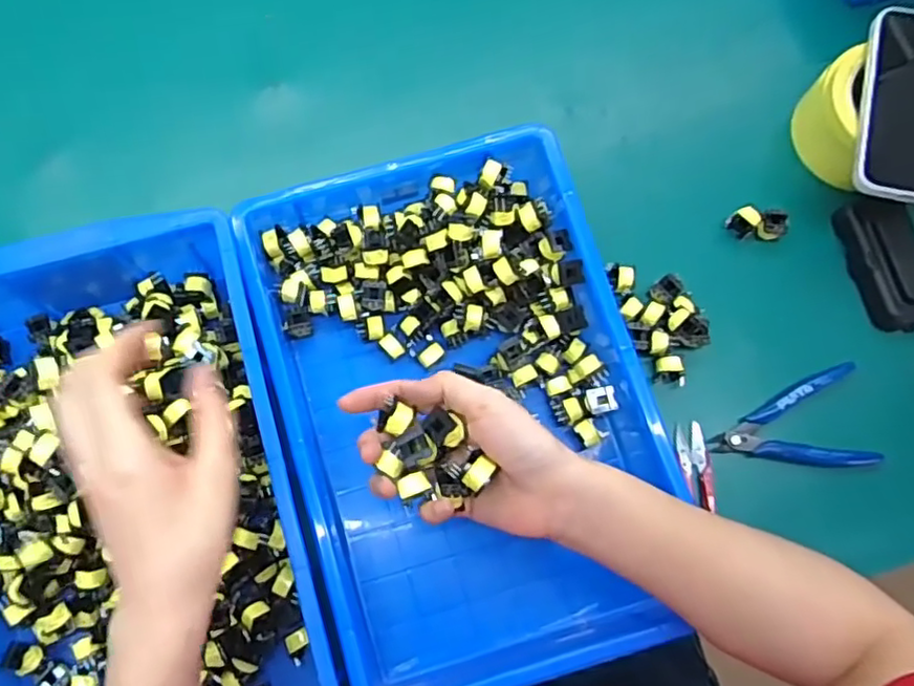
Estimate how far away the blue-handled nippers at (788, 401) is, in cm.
50.1
